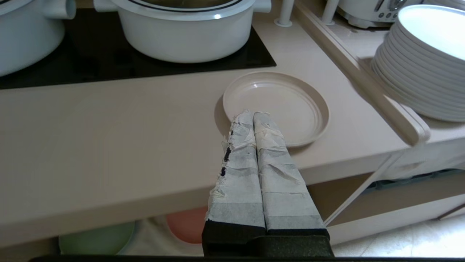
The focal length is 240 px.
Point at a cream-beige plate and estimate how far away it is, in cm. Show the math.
Location: (270, 92)
Edges: (231, 84), (326, 128)
Span in pixels = √((326 − 231)² + (128 − 84)²) = 105 px
Physical span ≈ 20.0 cm
Depth = focal length × physical span / span in pixels = 240 × 20.0 / 105 = 45.7 cm
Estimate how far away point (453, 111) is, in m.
0.456
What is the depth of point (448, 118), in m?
0.468
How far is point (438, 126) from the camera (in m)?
0.479
